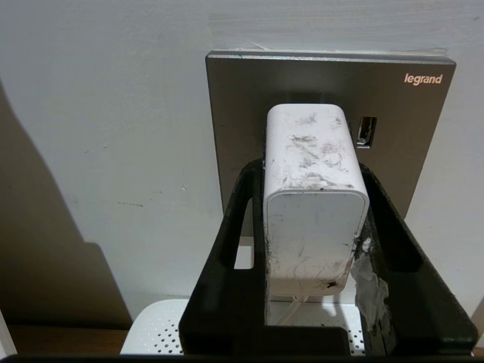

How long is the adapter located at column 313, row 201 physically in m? 0.069
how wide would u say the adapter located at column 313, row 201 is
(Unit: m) 0.030
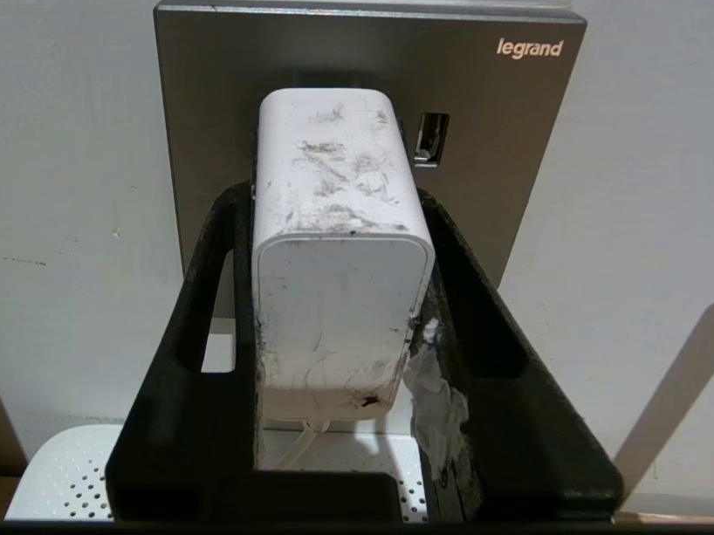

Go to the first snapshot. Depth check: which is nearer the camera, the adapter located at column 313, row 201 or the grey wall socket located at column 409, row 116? adapter
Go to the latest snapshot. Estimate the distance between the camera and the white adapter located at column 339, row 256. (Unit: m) 0.093
